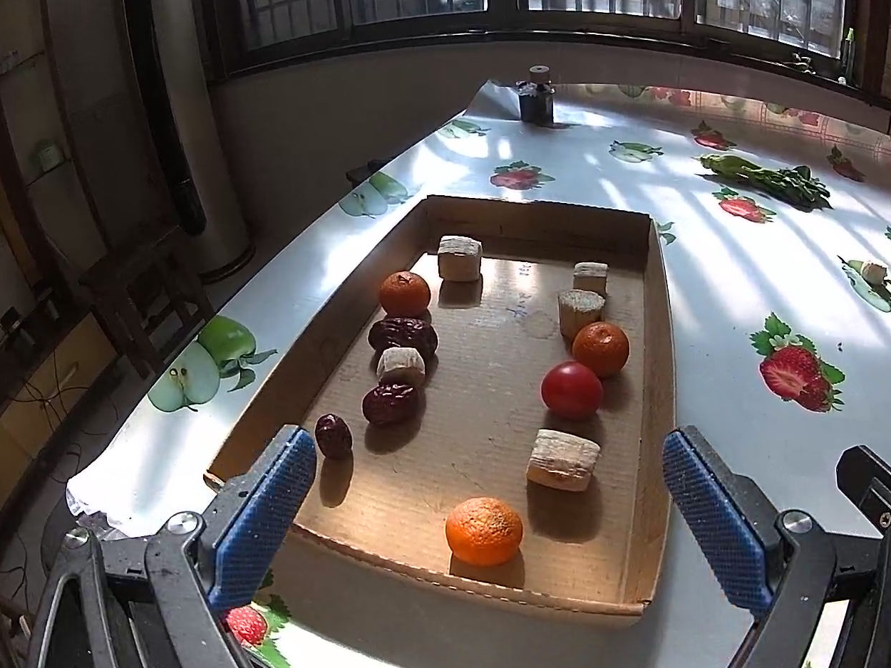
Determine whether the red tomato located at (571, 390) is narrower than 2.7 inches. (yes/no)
yes
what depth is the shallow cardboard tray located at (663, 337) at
The shallow cardboard tray located at (663, 337) sits about 9.5 inches away.
